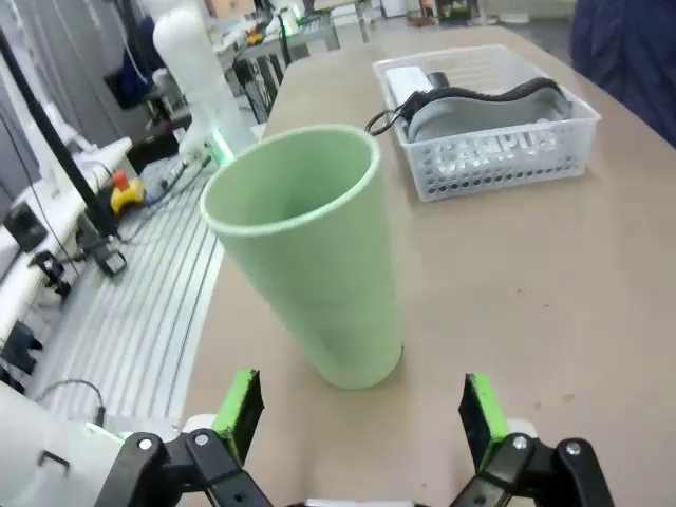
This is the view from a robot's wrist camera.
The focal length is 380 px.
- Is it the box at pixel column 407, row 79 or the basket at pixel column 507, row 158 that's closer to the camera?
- the basket
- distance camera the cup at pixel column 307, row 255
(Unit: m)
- around 0.154 metres
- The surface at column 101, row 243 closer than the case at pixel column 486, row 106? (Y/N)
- N
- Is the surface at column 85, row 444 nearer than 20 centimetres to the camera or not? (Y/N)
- N
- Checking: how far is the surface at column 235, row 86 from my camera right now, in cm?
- around 215.4 centimetres
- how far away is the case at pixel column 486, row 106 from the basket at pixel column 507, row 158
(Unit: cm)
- around 5.6 centimetres
